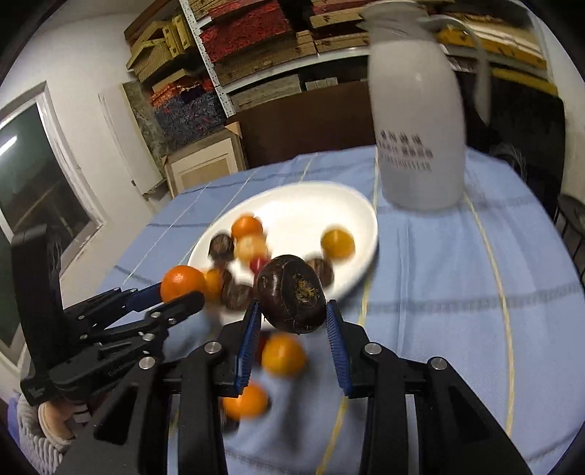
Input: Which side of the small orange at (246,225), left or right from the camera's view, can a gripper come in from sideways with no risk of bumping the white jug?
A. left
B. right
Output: A
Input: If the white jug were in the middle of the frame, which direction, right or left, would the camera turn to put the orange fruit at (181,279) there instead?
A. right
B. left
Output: B
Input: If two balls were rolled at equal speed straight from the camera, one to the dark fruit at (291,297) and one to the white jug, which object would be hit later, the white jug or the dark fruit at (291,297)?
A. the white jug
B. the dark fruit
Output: A
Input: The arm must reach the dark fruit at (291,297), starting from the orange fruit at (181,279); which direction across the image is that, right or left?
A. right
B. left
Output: A
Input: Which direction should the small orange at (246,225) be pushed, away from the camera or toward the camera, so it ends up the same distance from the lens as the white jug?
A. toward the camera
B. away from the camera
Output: A
